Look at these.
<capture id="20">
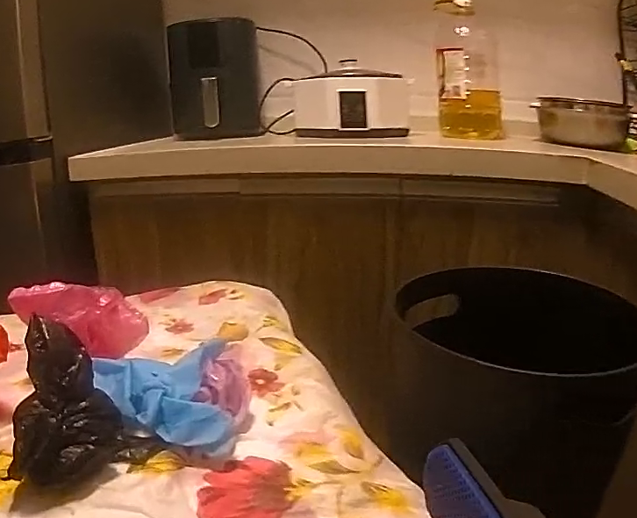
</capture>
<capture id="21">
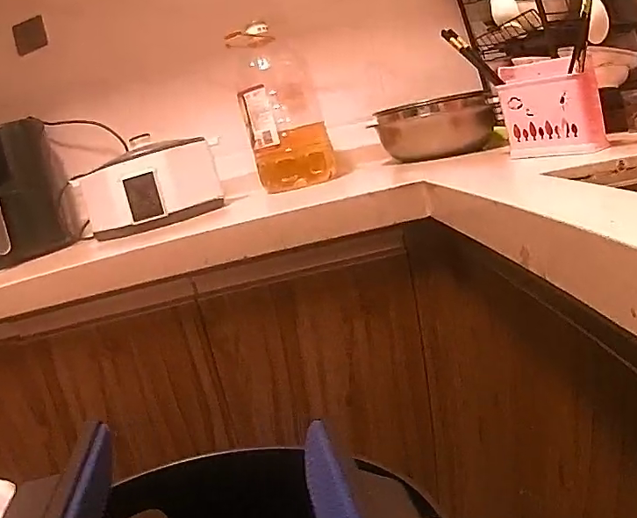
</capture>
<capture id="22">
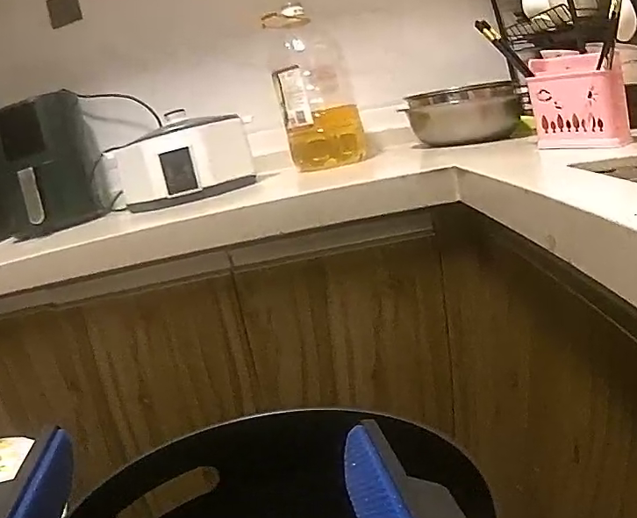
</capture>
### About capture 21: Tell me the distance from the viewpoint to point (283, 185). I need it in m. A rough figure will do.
1.04 meters

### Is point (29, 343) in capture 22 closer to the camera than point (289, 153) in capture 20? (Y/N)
Y

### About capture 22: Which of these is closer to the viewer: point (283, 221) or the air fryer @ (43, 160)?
point (283, 221)

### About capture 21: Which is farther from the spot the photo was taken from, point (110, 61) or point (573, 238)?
point (110, 61)

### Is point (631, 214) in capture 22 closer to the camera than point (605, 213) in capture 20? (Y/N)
Y

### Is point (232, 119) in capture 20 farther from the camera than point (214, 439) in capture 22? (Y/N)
Y

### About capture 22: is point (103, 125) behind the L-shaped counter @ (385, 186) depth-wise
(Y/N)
Y

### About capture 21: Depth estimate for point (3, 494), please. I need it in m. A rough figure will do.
0.42 meters

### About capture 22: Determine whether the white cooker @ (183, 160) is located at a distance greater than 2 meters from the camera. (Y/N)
N

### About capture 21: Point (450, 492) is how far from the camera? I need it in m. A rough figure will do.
0.81 meters

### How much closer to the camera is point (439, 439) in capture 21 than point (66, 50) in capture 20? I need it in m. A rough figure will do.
0.16 meters

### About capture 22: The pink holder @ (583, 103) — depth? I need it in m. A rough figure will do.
0.70 meters

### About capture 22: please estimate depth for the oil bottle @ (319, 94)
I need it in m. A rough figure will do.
1.04 meters

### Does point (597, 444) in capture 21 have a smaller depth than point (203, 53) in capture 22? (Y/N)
Y

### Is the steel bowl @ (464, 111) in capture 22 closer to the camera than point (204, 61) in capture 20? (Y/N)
Y

